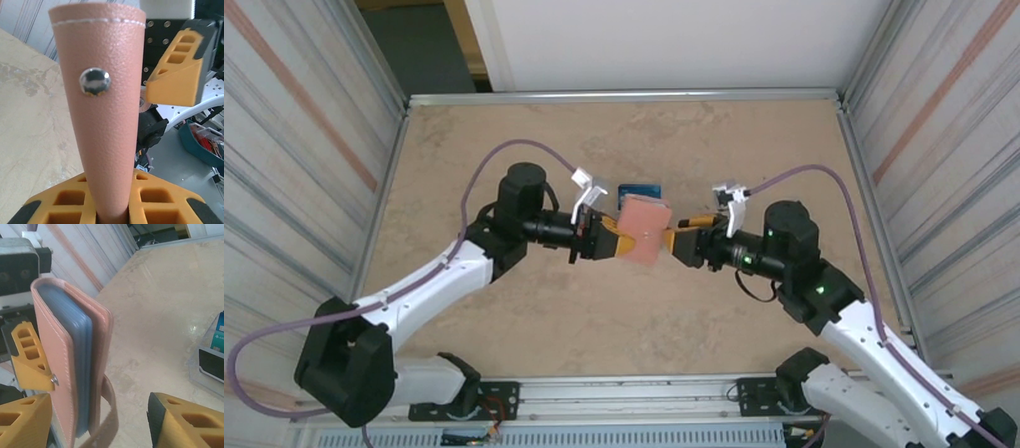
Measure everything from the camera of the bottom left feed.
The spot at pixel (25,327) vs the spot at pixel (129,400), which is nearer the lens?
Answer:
The spot at pixel (25,327).
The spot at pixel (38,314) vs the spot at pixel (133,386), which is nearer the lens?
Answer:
The spot at pixel (38,314).
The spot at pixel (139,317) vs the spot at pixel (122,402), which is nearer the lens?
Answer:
The spot at pixel (122,402).
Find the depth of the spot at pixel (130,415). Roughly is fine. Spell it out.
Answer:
Three hundred sixty-nine millimetres.
